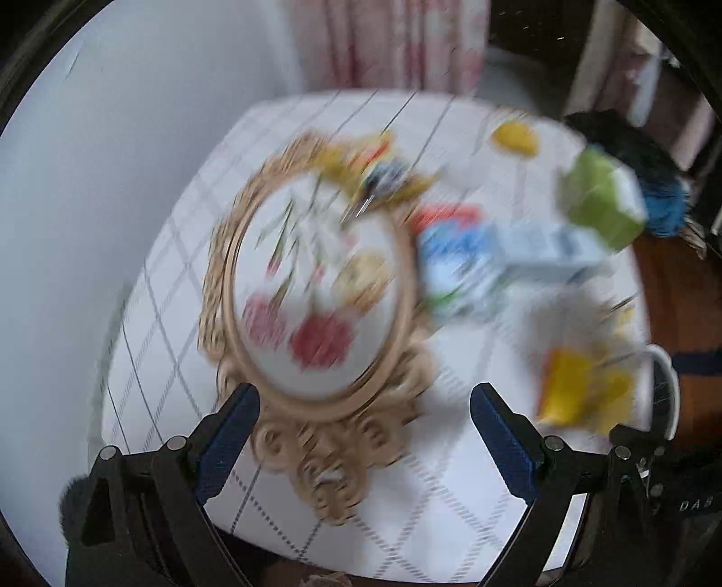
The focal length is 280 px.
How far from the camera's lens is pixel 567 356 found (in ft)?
0.538

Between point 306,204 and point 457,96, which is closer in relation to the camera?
point 306,204

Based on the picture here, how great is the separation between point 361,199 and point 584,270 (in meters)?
0.203

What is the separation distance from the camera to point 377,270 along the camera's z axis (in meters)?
0.208

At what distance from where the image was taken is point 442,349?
18.0 centimetres

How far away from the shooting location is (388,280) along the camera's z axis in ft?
0.671

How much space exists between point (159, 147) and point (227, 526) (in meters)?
0.694

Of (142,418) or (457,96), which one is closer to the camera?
(142,418)

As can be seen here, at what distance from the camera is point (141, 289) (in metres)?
0.233

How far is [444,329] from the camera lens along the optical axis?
18.5 cm

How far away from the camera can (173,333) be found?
209 mm

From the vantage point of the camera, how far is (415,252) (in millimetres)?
211

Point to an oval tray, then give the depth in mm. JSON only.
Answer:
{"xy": [315, 297], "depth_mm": 205}

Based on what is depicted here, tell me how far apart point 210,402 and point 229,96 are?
0.855 meters

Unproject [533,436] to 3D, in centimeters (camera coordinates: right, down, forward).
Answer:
(5.4, 4.1, 6.8)

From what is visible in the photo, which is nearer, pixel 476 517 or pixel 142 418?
pixel 476 517

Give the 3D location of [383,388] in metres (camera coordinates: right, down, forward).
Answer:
(0.013, 0.054, 0.176)

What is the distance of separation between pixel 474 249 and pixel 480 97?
1470mm
